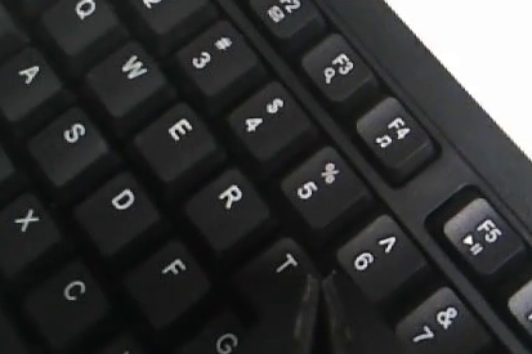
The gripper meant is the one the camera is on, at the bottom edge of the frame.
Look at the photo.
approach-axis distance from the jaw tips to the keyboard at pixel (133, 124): 3.7 centimetres.
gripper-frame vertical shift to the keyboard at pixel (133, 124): Up by 3.4 centimetres.
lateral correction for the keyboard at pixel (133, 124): Left.
